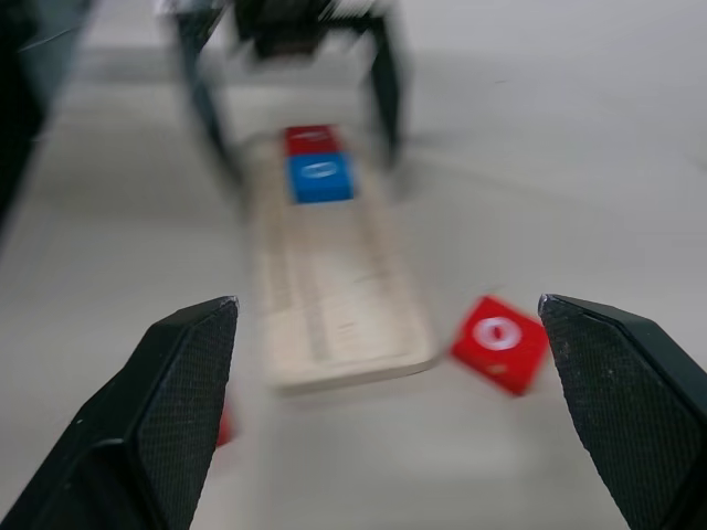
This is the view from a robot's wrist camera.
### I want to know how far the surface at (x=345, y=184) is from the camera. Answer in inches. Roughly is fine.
~8 in.

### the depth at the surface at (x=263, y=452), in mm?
~130 mm.

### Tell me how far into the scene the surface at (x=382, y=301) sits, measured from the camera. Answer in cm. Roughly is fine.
~17 cm.

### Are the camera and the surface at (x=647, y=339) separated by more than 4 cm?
Yes.

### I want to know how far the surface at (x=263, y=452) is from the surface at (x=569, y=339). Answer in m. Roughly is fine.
~0.09 m.

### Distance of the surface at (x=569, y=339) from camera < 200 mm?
Yes.

